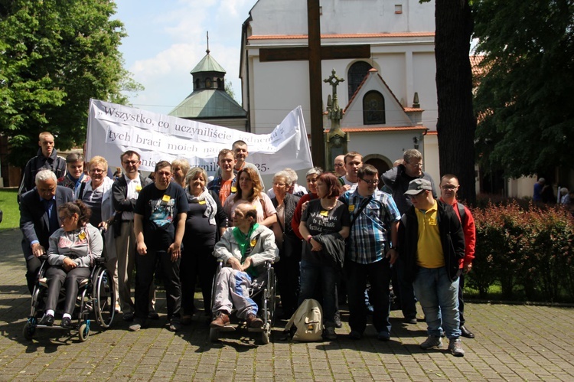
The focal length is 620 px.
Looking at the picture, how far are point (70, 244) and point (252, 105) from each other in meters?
36.3

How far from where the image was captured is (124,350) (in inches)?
246

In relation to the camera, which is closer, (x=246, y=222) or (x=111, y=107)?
(x=246, y=222)

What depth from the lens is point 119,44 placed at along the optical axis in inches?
1522

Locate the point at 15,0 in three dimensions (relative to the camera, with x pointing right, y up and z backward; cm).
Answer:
(-1451, 1019, -3294)

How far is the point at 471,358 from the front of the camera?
6215mm

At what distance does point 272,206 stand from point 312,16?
3958 millimetres

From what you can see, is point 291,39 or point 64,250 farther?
point 291,39

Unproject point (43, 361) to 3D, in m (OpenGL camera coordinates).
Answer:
(-2.31, -1.62, -5.83)

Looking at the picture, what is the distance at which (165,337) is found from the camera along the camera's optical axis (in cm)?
678

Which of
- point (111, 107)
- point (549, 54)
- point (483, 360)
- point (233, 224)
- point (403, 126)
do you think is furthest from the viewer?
point (403, 126)

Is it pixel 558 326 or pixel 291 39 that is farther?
pixel 291 39

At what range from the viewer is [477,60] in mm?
37250

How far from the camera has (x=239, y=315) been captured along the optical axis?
21.4 ft

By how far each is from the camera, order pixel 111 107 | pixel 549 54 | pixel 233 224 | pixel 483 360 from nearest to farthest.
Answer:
1. pixel 483 360
2. pixel 233 224
3. pixel 111 107
4. pixel 549 54

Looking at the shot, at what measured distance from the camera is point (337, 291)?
24.6 feet

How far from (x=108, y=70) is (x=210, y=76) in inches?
984

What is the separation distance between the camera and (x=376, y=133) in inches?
1602

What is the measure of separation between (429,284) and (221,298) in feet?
7.34

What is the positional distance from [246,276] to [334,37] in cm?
3772

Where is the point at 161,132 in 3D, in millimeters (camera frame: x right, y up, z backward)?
(-2057, 956, -10125)

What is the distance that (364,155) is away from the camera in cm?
4081

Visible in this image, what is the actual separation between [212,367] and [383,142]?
36102 millimetres
